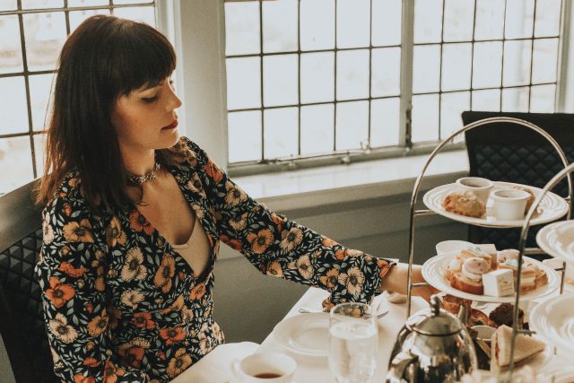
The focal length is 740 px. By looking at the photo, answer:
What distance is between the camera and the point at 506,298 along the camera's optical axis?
1322 millimetres

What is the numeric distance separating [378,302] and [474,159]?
42.3 inches

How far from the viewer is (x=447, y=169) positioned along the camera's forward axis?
9.90ft

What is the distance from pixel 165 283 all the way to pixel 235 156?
3.97 ft

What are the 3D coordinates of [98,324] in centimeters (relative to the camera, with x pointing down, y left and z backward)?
(28, 39, -155)

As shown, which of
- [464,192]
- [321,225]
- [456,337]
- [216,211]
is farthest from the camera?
[321,225]

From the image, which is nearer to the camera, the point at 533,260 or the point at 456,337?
the point at 456,337

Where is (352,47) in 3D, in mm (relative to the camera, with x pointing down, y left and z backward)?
(-577, -263, -2975)

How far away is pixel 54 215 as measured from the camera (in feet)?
5.17

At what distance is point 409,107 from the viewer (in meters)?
3.12

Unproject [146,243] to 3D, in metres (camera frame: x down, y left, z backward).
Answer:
(0.12, 0.32, -1.70)

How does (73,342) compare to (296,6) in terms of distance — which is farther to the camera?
(296,6)

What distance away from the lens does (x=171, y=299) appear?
174cm

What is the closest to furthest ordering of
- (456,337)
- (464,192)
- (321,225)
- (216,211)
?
(456,337) → (464,192) → (216,211) → (321,225)

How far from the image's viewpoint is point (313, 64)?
9.58ft

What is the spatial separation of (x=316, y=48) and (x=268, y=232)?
117 cm

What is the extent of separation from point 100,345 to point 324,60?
5.59ft

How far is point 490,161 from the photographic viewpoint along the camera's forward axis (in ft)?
8.83

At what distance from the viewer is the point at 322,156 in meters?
3.02

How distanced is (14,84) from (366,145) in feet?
4.57

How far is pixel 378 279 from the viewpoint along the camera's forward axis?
1.78 m

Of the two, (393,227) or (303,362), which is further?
(393,227)

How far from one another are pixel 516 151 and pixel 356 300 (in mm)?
1167
